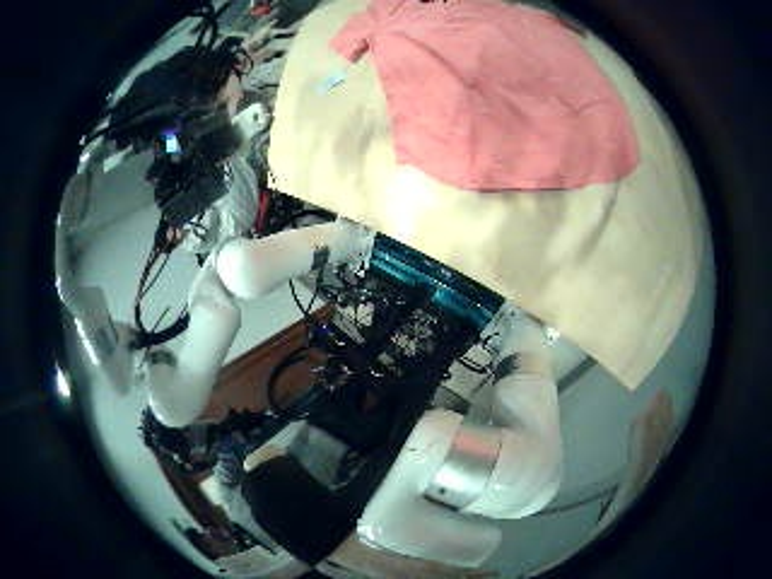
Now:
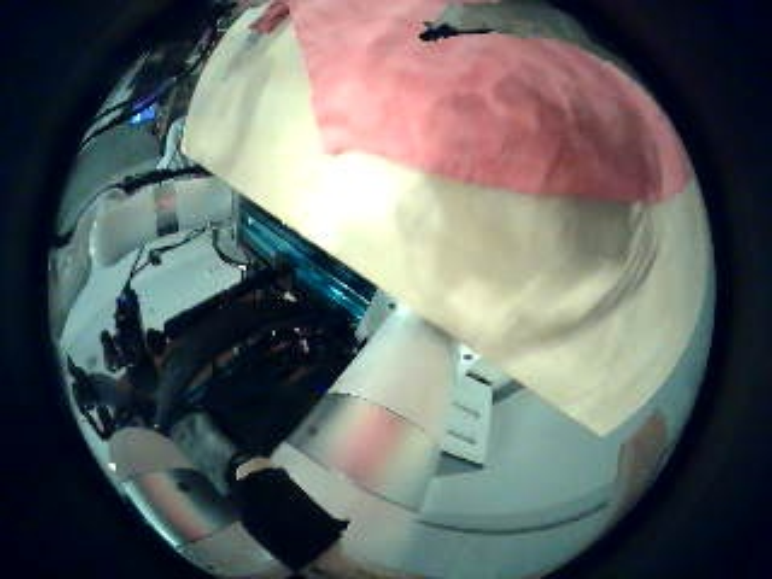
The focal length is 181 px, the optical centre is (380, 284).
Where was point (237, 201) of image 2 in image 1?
[372, 241]
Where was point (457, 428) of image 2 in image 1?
hidden
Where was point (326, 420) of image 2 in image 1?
[519, 364]
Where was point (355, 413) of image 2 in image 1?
[528, 358]
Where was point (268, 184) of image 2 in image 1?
[439, 242]
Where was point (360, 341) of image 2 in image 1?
[484, 338]
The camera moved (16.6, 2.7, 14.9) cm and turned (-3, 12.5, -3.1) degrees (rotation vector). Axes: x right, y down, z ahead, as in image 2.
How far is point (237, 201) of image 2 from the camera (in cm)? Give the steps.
Match in image 1: (372, 241)
Lens distortion: too large to triangulate
Depth by eye ≈ 27.1 cm
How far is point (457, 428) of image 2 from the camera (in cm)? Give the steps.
Match in image 1: hidden, so can't triangulate
Depth by eye ≈ 70.9 cm
